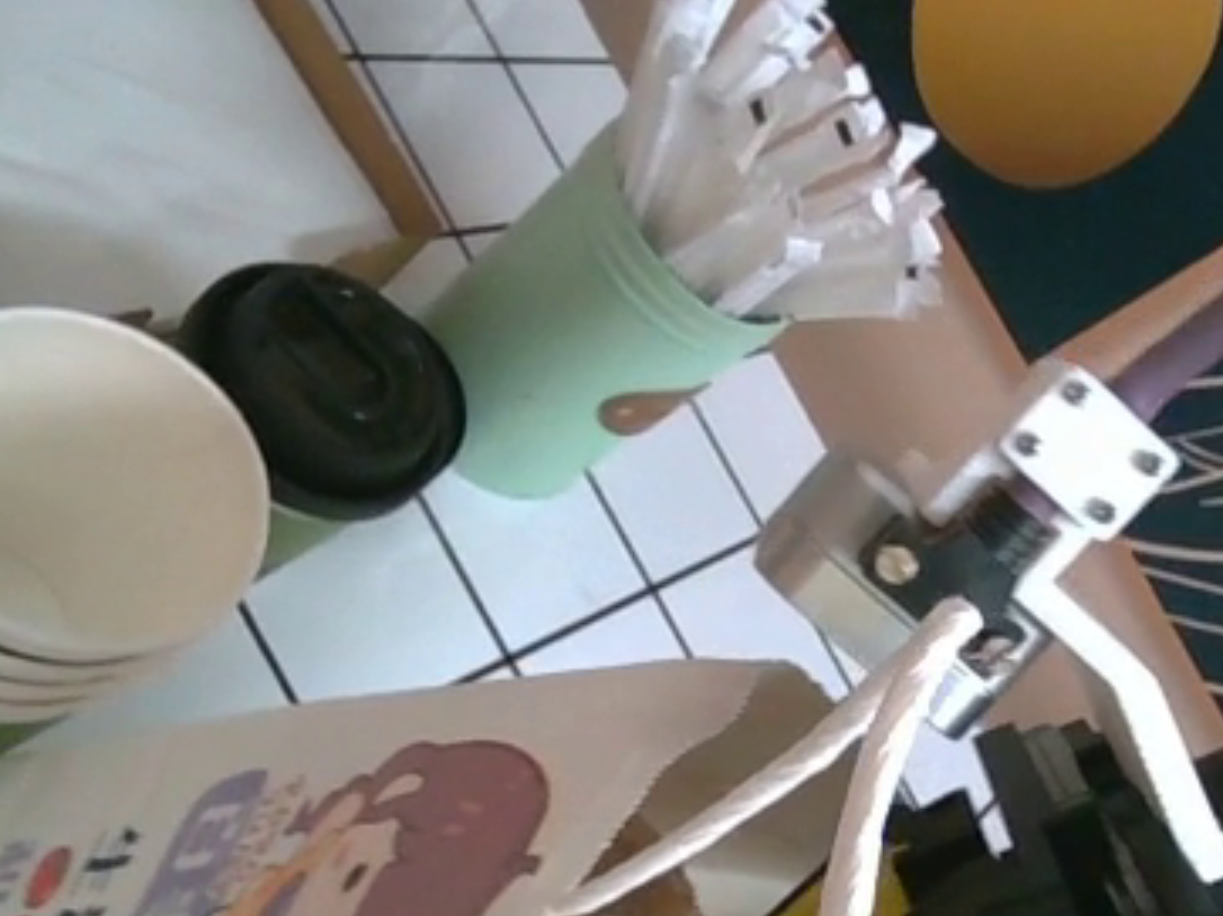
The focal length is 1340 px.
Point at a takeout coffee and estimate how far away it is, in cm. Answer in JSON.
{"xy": [329, 397], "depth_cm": 41.0}
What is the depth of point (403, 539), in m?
0.560
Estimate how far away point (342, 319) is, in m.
0.422
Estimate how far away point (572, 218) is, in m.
0.516
